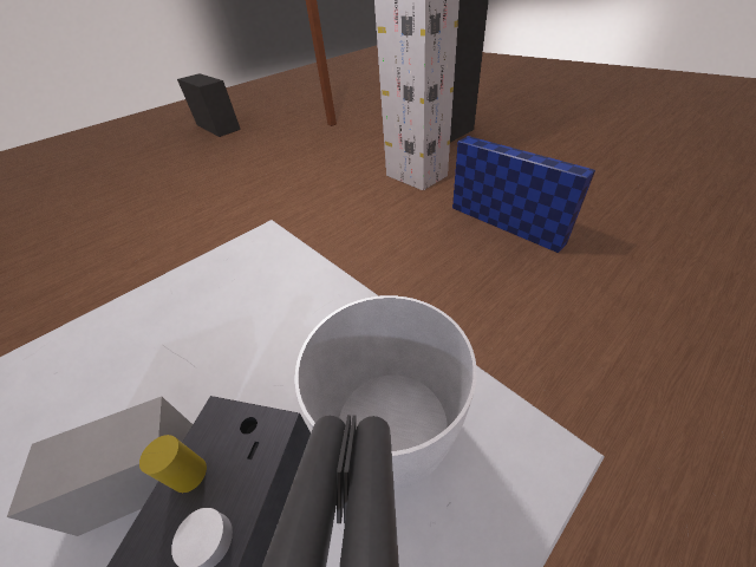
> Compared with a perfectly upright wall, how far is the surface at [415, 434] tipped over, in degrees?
90 deg
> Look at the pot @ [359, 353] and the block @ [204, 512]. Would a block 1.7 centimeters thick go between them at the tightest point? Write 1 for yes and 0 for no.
0
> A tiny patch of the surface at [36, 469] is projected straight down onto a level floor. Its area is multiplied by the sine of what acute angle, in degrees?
90 deg
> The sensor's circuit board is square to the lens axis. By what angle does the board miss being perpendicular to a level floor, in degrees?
44 deg
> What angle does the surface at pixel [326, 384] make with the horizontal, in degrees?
83 deg
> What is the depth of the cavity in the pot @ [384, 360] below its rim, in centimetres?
10.7 centimeters
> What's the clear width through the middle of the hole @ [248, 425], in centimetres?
1.4 centimeters
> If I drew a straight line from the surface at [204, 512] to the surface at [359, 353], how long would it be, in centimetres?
16.4 centimeters
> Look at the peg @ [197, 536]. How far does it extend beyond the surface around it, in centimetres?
1.5 centimeters
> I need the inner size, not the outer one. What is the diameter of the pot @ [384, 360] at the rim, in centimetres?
12.4 centimeters
